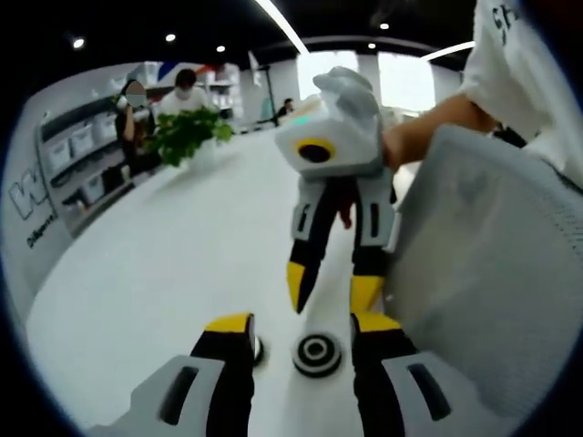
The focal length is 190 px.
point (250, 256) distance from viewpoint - 27 cm
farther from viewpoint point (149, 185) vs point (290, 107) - point (290, 107)
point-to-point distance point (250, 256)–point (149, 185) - 92 cm
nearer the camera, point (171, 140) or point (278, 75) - point (171, 140)
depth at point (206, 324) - 18 cm
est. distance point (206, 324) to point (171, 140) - 69 cm
